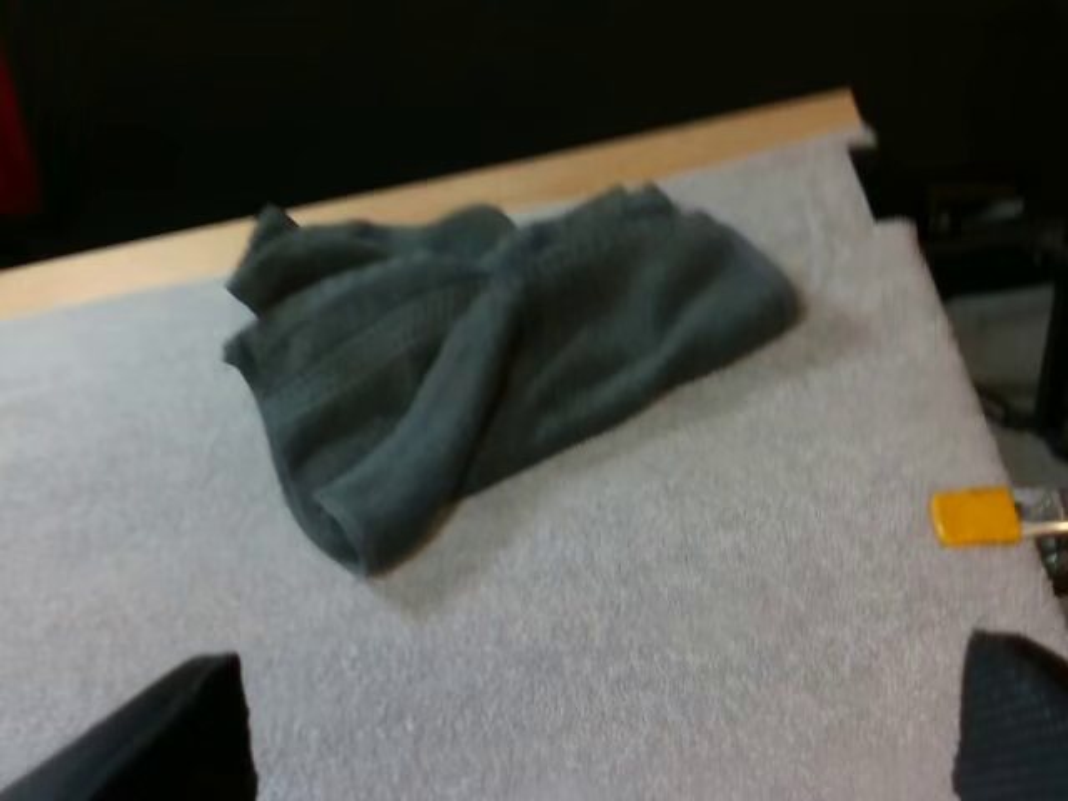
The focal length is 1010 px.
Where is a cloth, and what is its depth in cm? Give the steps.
Location: (418, 362)
Edge pixels: (265, 426), (658, 192)
Size in pixels = √((658 − 265)² + (426 − 192)²) = 457 px
Actual size ≈ 21.1 cm
Depth = focal length × actual size / size in pixels = 1010 × 21.1 / 457 = 46.6 cm
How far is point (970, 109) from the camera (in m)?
0.623
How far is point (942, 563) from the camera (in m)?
0.384
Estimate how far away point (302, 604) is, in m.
0.437
